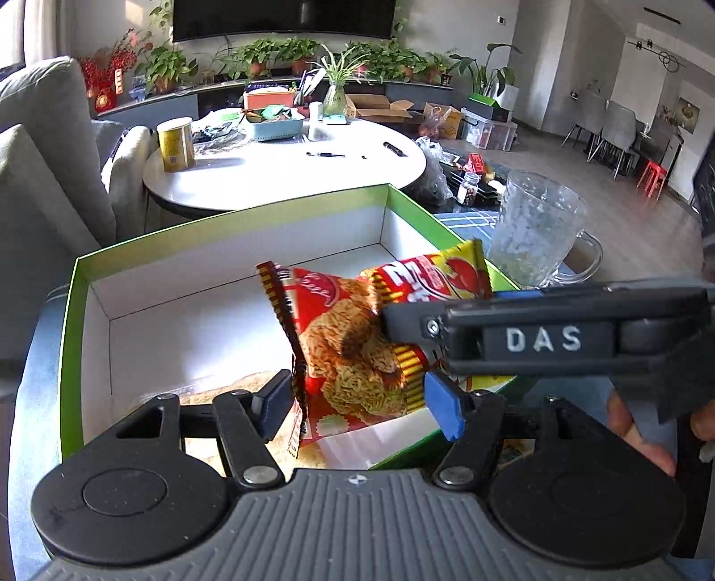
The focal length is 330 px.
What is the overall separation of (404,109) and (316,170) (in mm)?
1769

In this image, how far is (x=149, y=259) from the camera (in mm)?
214

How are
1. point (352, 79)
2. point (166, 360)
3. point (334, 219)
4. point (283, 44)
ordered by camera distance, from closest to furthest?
1. point (166, 360)
2. point (334, 219)
3. point (283, 44)
4. point (352, 79)

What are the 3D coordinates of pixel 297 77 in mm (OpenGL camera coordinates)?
(-390, 1456, -1833)

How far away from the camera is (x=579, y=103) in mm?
2994

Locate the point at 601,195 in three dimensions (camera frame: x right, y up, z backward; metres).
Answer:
(2.158, 0.922, -2.273)

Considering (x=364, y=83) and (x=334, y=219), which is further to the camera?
(x=364, y=83)

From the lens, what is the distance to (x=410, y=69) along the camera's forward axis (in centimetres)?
206.6

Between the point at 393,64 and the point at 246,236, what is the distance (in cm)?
248.3

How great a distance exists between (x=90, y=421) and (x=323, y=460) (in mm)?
136

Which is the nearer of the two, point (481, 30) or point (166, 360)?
point (166, 360)

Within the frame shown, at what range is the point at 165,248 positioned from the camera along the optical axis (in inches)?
8.56

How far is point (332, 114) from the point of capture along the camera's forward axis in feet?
3.268

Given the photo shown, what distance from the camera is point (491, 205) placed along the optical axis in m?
0.845

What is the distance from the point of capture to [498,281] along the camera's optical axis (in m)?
0.213

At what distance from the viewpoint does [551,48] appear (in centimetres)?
260.2

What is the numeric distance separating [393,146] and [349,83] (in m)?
1.639

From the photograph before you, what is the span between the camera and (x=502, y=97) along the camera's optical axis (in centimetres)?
236.1

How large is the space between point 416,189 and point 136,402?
28.51 inches

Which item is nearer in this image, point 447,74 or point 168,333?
point 168,333

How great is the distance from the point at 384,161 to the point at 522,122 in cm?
388.5

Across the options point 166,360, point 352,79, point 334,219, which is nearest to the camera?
point 166,360

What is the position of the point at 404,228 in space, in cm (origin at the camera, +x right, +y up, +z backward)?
(4.2, 6.3, -29.3)
